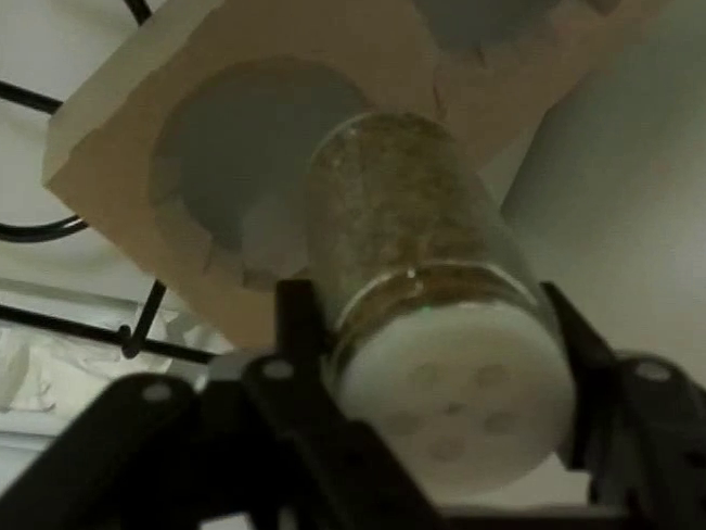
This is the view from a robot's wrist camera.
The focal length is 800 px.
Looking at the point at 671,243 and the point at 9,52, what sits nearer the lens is the point at 9,52.
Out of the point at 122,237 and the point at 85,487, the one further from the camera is the point at 122,237.
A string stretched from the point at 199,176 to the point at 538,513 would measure 188 millimeters.
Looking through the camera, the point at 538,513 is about 101 millimeters away.
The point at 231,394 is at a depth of 127 millimeters.
